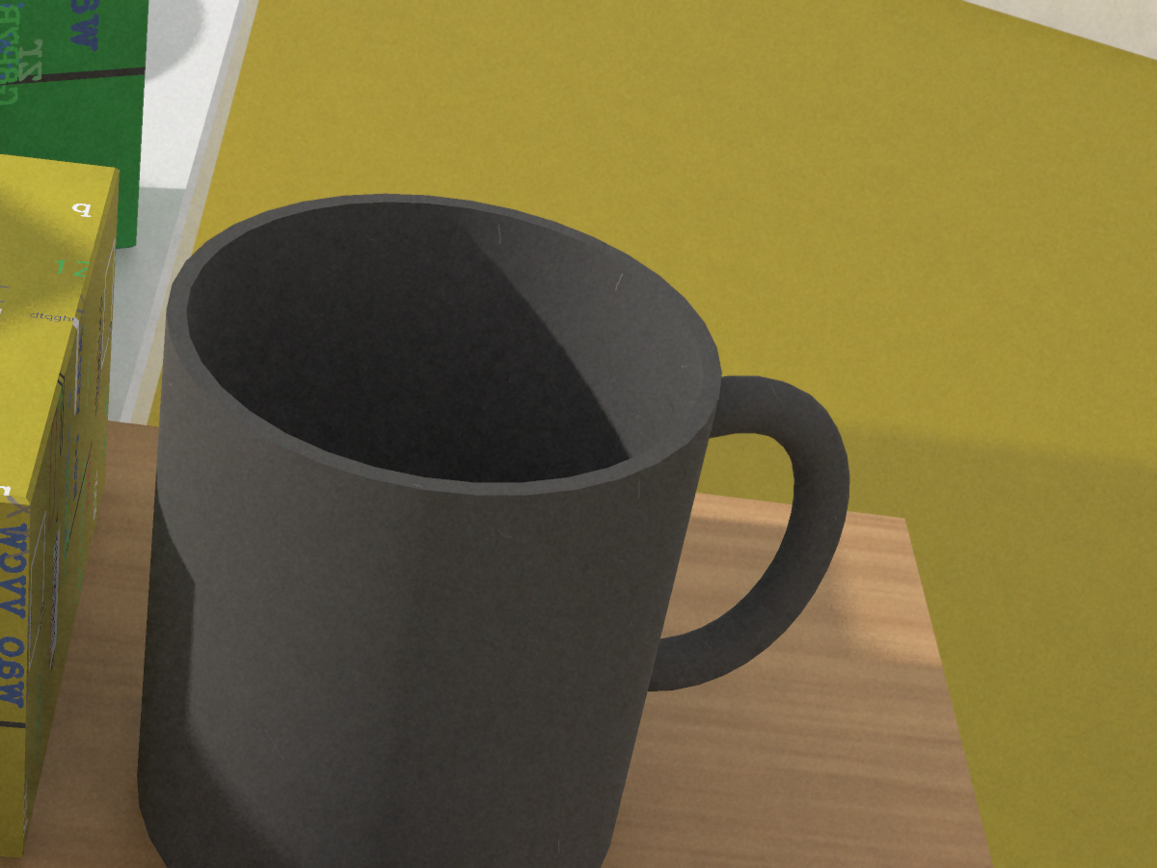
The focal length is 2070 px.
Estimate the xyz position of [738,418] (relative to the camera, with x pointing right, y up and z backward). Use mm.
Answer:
(27, 3, -350)

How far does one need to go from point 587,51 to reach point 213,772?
2.380 meters

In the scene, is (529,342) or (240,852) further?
(529,342)

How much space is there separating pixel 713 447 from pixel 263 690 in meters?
1.635

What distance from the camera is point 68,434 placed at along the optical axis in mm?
356

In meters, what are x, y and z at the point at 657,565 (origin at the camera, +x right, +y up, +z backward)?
(0.012, -0.021, -0.324)

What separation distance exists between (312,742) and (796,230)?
6.747ft

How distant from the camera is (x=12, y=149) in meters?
0.496

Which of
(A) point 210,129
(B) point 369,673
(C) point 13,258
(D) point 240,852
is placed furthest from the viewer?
(A) point 210,129

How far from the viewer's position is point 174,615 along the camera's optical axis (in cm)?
33.0

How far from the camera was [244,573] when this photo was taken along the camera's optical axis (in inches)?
12.19

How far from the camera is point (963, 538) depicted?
6.191 feet

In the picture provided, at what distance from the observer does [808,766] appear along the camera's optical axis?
0.405 metres

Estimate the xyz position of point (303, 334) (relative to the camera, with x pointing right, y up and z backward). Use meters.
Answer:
(-0.049, 0.018, -0.366)

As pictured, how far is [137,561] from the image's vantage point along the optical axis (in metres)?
0.422

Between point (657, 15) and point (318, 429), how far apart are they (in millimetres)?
2475

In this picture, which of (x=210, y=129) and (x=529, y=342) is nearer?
(x=529, y=342)

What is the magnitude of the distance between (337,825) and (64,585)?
0.080 m

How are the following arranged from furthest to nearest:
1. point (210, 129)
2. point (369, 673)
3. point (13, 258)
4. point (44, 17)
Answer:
point (210, 129)
point (44, 17)
point (13, 258)
point (369, 673)

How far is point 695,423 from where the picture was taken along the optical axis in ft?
1.037

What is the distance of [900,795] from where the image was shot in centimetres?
40.2

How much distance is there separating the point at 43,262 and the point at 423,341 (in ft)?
0.225
